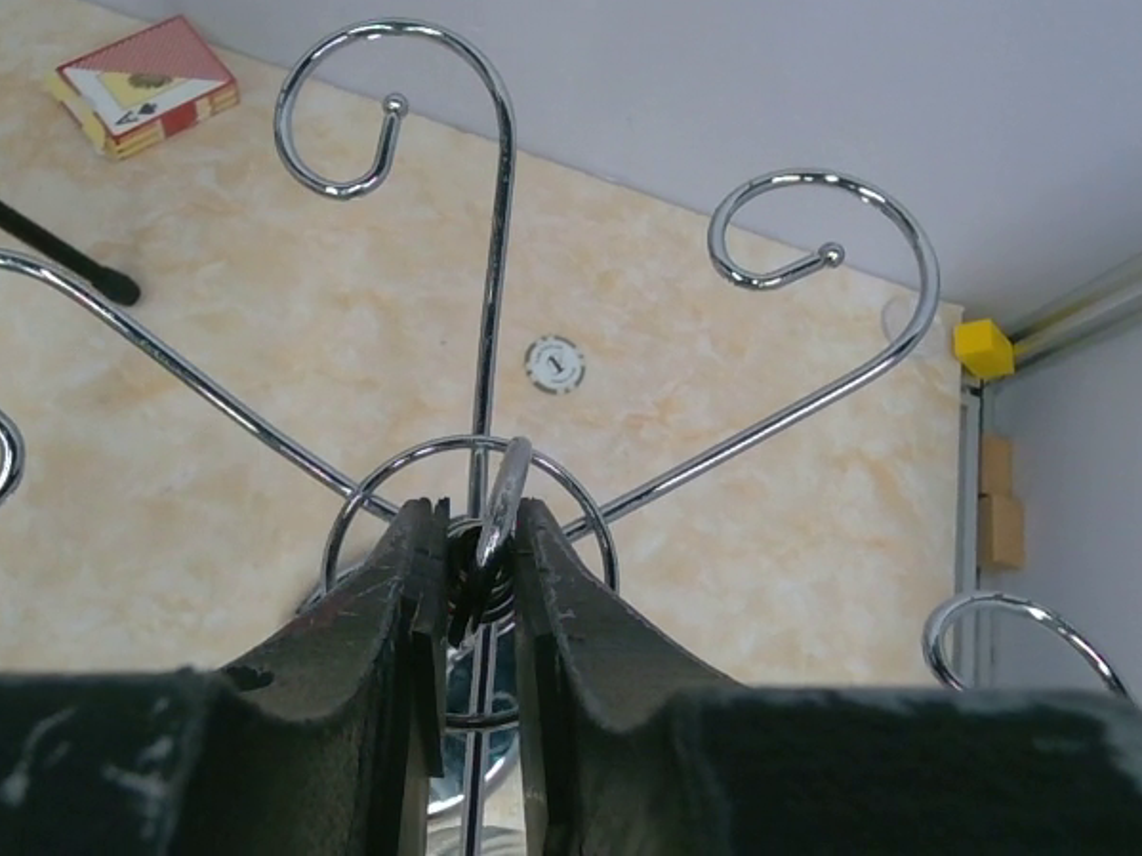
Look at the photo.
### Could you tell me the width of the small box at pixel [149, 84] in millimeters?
98mm

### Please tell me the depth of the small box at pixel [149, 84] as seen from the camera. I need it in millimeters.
524mm

